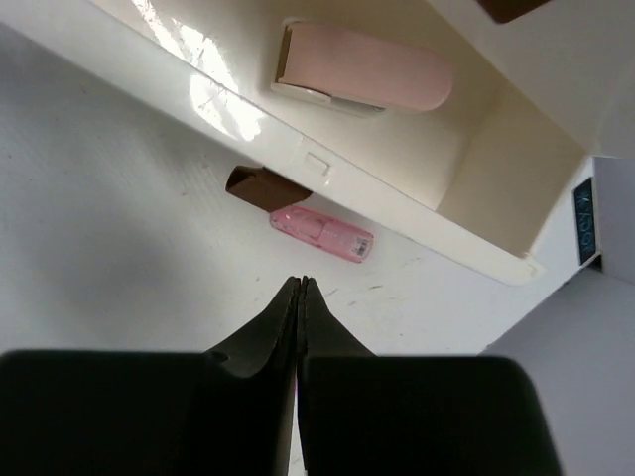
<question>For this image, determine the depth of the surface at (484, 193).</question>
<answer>Depth: 20.5 centimetres.</answer>
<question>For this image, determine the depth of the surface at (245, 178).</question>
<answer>Depth: 14.2 centimetres.</answer>
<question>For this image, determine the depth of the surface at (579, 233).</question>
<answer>Depth: 45.9 centimetres.</answer>
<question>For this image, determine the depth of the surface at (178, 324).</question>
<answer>Depth: 27.4 centimetres.</answer>
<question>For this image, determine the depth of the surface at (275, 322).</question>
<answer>Depth: 9.9 centimetres.</answer>
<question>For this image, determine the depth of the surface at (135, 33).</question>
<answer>Depth: 9.0 centimetres.</answer>
